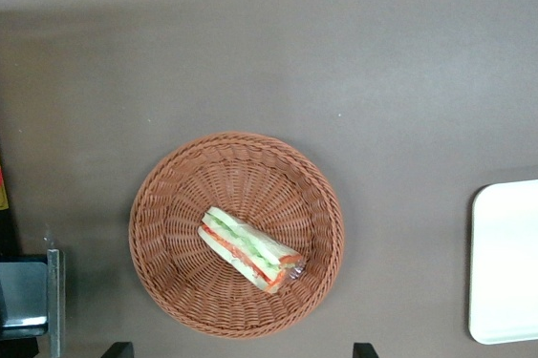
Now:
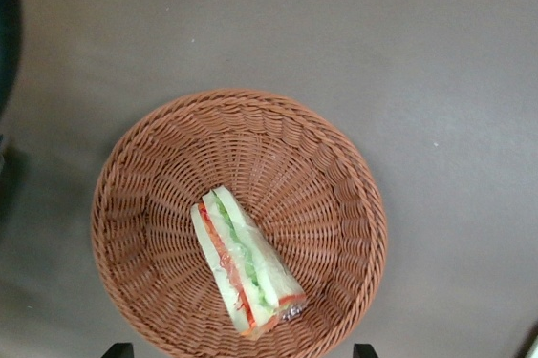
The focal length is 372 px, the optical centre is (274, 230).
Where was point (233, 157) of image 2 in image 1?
[210, 184]
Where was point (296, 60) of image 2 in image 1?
[222, 102]
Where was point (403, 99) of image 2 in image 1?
[304, 95]
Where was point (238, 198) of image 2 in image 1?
[225, 209]
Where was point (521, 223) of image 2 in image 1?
[422, 141]
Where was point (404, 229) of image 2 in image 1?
[347, 180]
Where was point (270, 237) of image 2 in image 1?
[259, 226]
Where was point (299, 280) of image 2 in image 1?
[292, 246]
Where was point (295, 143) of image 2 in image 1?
[246, 157]
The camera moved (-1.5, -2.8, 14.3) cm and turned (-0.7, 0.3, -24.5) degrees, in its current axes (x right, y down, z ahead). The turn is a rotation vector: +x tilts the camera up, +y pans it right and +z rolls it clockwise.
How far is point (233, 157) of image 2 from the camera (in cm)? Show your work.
Same point in image 1: (210, 184)
Lens distortion: small
With the camera's turn undone = (210, 184) rotated by (0.7, -0.3, 24.5) degrees = (234, 157)
Parallax in x = 234 - 233 = 1 px, too small to triangulate
Depth by eye: about 38.4 cm
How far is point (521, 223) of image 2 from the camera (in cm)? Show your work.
Same point in image 1: (422, 141)
Lens distortion: small
With the camera's turn undone = (422, 141) rotated by (0.7, -0.3, 24.5) degrees = (445, 206)
Parallax in x = 445 - 521 = -76 px
Pixels from centre = 445 - 274 = 171 px
Depth = (focal length * move right - pixels from centre * move ahead) / parallax = (372 * (-1.5) - 171 * 14.3) / (-76) = (-558 - 2445.3) / (-76) = -3003.3 / (-76) = 39.5 cm
